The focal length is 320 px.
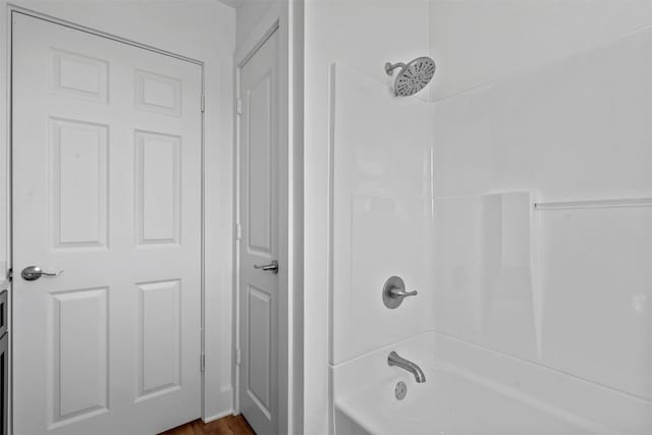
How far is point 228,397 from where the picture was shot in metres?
1.88

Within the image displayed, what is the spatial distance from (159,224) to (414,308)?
134 centimetres

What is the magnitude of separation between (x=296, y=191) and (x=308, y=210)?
97mm

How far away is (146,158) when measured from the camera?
1624mm

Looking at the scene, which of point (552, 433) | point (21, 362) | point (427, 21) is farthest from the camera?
point (427, 21)

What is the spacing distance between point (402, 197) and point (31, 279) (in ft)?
5.38

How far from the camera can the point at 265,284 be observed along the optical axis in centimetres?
155

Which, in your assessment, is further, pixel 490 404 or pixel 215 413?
pixel 215 413

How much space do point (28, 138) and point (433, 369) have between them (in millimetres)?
2045

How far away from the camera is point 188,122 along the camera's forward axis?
69.1 inches

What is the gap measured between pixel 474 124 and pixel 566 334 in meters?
0.89

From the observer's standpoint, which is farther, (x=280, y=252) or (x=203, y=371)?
(x=203, y=371)

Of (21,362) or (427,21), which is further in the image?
(427,21)

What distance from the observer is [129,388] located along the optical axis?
1.59 meters

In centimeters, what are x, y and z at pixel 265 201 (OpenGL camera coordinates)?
(-30, 8, -158)

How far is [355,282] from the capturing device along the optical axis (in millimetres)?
1292

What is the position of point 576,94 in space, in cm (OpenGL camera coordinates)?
(87, 43, -112)

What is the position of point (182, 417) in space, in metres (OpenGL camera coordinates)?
(-0.78, -1.08, -1.75)

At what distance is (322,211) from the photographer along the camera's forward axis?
1242 mm

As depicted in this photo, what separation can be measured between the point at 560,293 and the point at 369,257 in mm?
696

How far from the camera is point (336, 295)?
1.24 metres

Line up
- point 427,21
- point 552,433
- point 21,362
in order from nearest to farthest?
point 552,433
point 21,362
point 427,21

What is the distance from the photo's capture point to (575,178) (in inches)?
44.3
